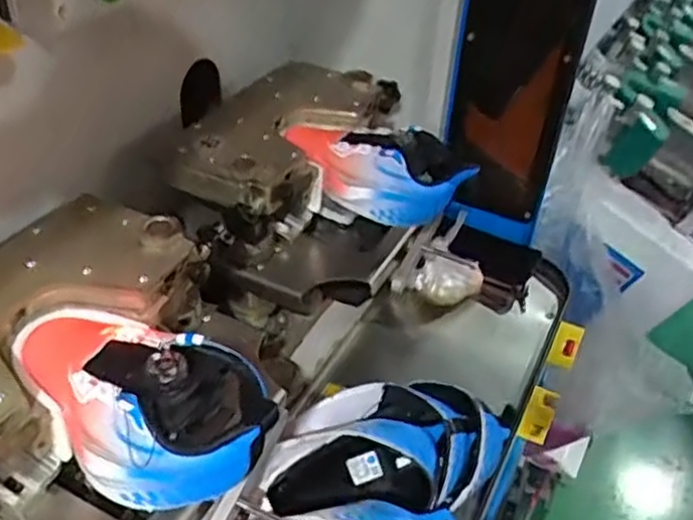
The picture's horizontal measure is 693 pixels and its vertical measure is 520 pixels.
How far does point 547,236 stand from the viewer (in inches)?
47.29

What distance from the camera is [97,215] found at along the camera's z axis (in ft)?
2.070

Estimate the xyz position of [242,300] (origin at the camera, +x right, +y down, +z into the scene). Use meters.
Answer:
(-0.121, 0.047, 0.799)

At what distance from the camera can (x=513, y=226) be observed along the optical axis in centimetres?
100.8

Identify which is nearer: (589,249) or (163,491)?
(163,491)

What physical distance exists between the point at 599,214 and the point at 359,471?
2.447ft

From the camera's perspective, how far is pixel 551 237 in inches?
47.37

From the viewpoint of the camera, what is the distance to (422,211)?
0.723 metres

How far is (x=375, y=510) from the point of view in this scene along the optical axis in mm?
559

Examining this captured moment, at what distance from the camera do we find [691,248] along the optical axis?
3.958 ft

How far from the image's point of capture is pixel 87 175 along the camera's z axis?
775 millimetres

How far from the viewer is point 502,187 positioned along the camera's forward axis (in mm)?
1155

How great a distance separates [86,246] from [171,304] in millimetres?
89

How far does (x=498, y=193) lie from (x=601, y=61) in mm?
468

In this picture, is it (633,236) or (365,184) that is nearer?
(365,184)

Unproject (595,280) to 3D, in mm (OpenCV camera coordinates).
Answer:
(444, 37, 1229)

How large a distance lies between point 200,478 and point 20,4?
399mm

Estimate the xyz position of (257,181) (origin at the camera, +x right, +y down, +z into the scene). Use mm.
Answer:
(-90, -79, 697)

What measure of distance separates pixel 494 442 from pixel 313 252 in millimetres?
294

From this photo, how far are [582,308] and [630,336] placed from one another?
0.102 meters

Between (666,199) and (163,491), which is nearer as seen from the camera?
(163,491)

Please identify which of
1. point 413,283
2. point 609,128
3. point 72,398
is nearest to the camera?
point 72,398

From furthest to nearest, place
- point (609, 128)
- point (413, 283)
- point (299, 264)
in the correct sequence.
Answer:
point (609, 128) > point (413, 283) > point (299, 264)
